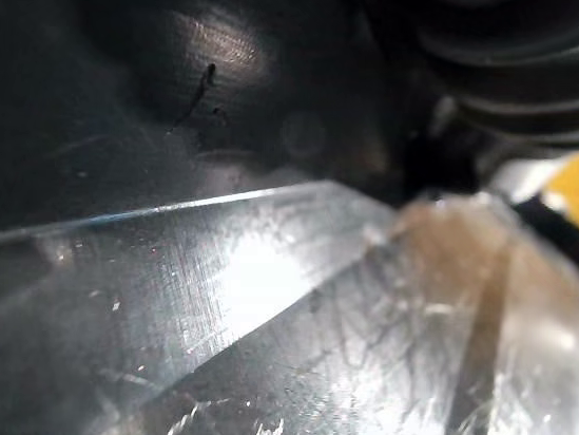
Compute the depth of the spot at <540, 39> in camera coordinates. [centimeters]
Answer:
Close to 4.9cm.
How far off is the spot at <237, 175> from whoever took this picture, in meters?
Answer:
About 0.071m from the camera.
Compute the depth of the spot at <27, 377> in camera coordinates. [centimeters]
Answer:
Close to 4.4cm.
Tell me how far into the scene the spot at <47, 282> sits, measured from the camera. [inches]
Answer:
I'd estimate 1.9in.
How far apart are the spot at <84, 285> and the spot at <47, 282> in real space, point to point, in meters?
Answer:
0.005m
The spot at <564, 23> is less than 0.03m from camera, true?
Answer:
No
